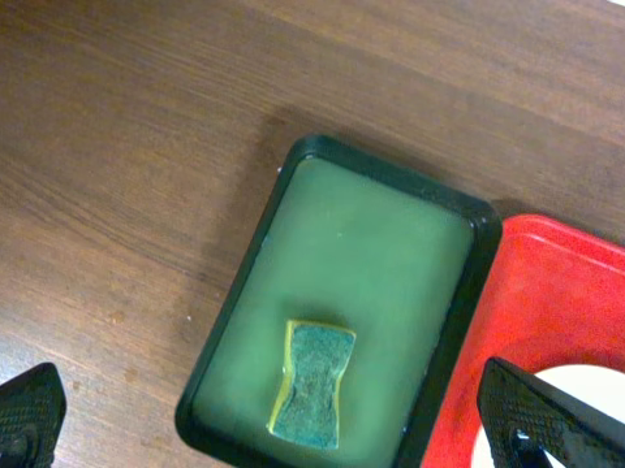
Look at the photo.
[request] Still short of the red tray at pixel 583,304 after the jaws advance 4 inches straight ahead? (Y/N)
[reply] Y
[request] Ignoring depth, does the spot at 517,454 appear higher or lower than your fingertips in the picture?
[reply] In the picture, the spot at 517,454 appears lower than the fingertips.
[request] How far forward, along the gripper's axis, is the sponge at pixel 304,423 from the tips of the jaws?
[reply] It's 16.0 centimetres.
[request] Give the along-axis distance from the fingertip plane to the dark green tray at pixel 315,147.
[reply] Roughly 30.5 centimetres.
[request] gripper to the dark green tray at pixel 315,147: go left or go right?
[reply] Should be right.
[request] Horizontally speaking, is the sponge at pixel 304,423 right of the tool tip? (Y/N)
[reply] Y
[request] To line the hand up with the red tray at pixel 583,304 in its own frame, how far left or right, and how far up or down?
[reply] Move 27.7 centimetres right and 14.9 centimetres down.
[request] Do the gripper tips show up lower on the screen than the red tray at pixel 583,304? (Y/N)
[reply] Y.
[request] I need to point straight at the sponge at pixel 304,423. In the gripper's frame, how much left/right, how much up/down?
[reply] Go 2.4 centimetres right and 20.5 centimetres down.
